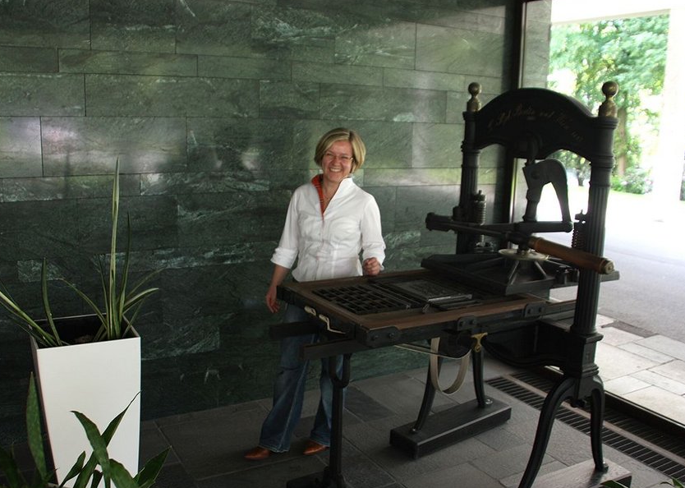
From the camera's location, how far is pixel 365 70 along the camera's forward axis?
427 centimetres

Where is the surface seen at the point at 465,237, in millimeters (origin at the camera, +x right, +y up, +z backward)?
(645, 32, -3619)

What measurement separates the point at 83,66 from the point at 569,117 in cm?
234

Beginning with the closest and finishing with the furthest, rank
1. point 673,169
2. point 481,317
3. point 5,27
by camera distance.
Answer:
point 481,317 → point 5,27 → point 673,169

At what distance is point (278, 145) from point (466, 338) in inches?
71.9

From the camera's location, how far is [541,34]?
4.73m

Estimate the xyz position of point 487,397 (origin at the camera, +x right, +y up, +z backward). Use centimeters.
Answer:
(88, -93, -418)

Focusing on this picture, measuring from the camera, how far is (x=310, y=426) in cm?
397

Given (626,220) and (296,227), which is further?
(626,220)

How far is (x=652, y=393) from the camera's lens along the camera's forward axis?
418cm

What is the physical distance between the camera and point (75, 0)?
3.37m

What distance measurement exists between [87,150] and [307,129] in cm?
126

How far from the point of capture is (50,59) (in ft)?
11.0

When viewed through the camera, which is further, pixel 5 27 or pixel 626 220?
pixel 626 220

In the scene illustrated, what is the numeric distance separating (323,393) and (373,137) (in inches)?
67.1

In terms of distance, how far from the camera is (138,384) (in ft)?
9.89

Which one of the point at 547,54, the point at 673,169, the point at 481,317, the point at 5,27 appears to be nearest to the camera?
the point at 481,317

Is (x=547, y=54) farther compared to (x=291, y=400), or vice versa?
(x=547, y=54)

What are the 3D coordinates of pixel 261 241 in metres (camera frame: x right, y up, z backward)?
(-0.48, 0.02, -4.09)

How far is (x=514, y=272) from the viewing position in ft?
9.51

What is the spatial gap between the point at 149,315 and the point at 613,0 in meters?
3.30

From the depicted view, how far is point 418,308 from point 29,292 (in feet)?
6.71

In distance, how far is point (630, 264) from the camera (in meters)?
4.27
